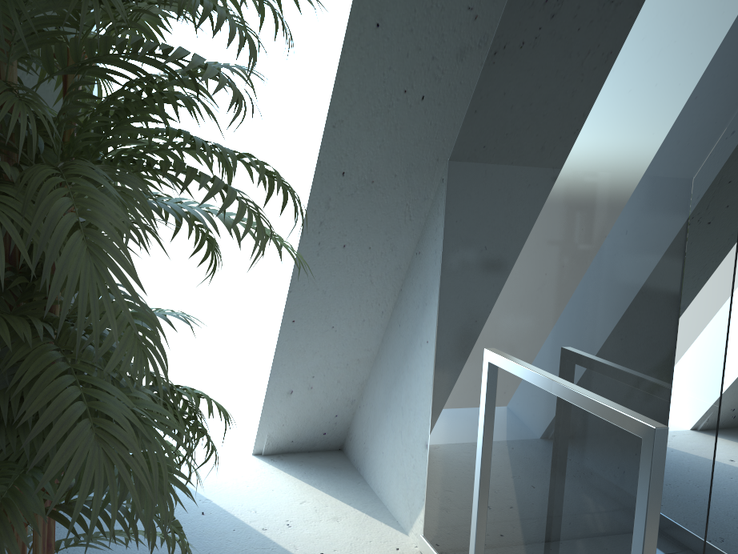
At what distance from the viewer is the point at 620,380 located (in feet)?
4.96

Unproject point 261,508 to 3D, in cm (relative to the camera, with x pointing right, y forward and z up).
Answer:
(-42, 277, -90)

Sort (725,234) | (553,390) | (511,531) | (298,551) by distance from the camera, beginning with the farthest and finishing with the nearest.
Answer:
(298,551) > (511,531) > (553,390) > (725,234)

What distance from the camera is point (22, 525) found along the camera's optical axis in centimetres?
94

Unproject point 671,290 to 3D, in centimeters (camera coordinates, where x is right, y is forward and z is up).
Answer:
(58, 138, -3)

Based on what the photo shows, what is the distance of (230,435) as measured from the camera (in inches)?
137

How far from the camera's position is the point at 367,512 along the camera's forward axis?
2794 millimetres

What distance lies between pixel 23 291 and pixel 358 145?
4.16ft

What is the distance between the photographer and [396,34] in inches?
78.9

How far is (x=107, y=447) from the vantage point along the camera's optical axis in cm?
89

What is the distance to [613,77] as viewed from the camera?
1550mm

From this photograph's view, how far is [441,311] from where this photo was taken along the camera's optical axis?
7.82 feet

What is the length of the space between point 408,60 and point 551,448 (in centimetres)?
115

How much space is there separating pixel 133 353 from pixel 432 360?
1.53 metres

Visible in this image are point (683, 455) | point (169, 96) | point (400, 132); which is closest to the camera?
point (169, 96)

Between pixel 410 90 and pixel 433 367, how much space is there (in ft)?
3.05

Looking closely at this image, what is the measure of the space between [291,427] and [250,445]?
277mm

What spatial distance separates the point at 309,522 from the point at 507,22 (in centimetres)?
188

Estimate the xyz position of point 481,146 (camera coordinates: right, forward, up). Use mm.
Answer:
(337, 2130, 390)

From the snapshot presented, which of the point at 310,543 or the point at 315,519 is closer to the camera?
the point at 310,543

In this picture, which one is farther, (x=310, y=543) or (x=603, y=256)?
(x=310, y=543)

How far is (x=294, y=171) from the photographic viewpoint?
2.56 meters

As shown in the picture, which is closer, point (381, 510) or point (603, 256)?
point (603, 256)
